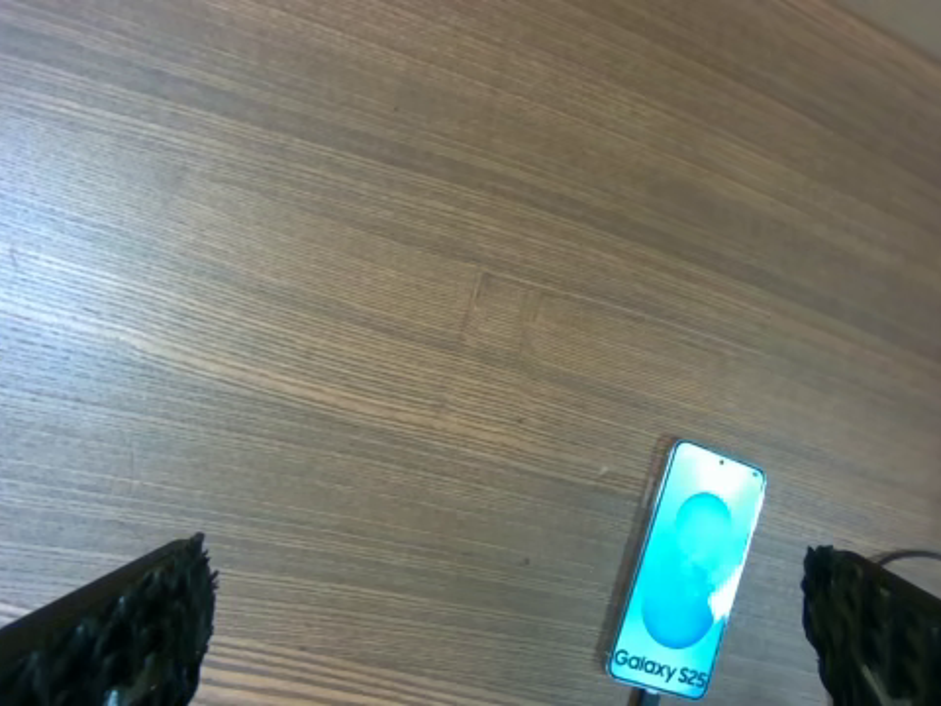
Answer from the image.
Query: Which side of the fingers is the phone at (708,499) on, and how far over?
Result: right: 11.7 centimeters
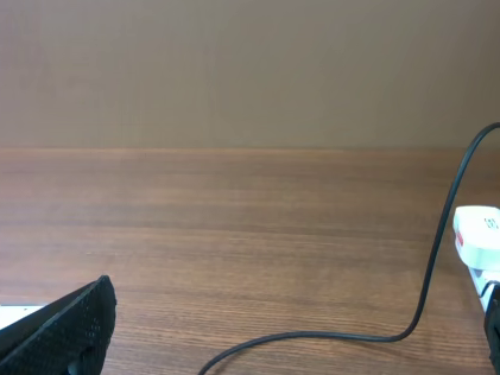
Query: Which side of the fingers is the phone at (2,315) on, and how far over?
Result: left: 26.4 centimeters
